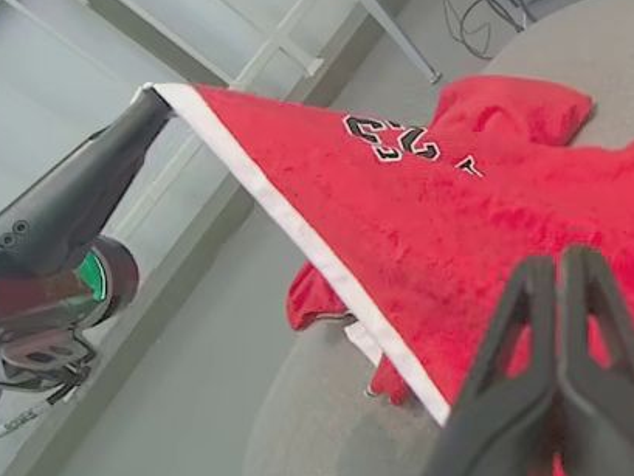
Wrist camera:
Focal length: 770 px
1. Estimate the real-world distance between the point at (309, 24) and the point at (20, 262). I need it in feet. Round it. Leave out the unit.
6
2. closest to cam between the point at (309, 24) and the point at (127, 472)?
point at (127, 472)
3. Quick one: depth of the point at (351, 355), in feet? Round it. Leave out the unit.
2
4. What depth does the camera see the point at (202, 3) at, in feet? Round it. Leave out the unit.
6
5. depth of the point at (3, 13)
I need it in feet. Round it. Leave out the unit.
6
